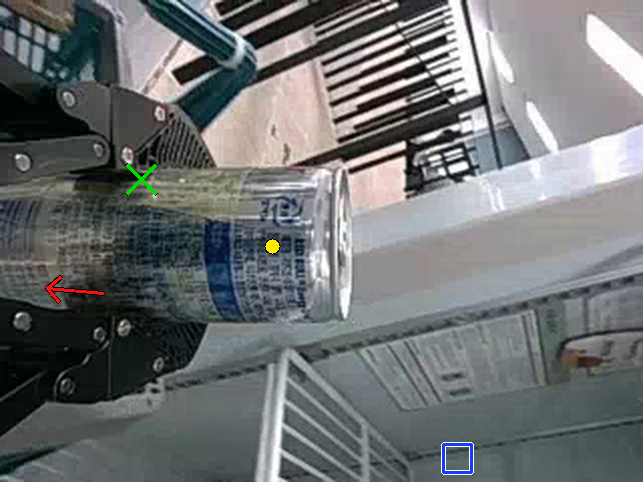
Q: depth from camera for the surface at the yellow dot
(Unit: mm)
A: 132 mm
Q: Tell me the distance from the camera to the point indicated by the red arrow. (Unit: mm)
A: 143 mm
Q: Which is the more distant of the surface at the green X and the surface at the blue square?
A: the surface at the blue square
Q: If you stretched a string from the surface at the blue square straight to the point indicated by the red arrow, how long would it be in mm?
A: 526 mm
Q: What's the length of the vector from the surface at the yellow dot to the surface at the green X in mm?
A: 50 mm
